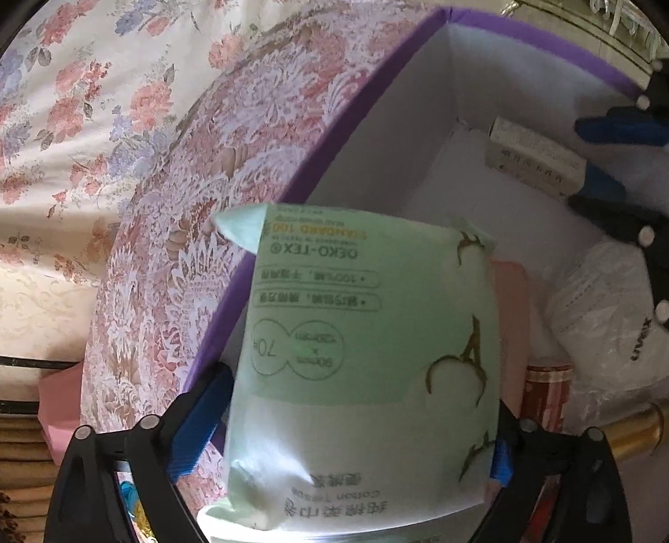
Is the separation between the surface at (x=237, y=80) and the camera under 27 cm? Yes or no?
No
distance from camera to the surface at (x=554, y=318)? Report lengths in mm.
133 mm.
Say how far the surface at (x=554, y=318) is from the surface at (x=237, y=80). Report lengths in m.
Approximately 0.51 m.
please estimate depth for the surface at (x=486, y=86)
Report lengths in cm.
Around 14 cm.
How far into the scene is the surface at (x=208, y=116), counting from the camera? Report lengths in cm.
35 cm.
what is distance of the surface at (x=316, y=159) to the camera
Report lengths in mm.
Depth: 100 mm.
